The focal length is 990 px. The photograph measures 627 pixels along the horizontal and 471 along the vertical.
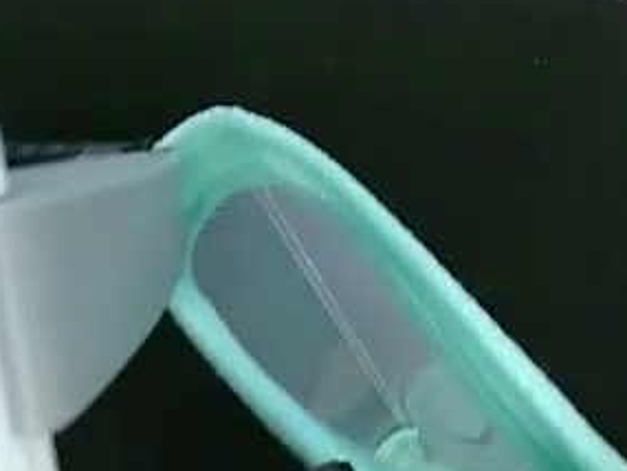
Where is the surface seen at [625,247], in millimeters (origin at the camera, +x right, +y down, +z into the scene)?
(121, 4, 376)

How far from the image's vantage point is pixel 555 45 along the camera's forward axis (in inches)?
17.13

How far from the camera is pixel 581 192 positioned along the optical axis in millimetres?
392

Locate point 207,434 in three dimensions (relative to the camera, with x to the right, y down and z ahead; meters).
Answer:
(-0.036, 0.068, 0.339)

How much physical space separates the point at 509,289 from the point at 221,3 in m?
0.20

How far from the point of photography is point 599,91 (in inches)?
16.46

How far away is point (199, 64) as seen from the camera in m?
0.46

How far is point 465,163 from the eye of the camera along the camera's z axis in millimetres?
408

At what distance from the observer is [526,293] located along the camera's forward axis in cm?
36.8

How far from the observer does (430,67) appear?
1.441 feet

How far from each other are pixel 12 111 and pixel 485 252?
221 millimetres

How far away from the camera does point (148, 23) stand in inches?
18.89

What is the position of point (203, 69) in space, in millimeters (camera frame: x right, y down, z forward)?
(-48, -73, 458)

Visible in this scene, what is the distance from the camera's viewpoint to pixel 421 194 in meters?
0.40
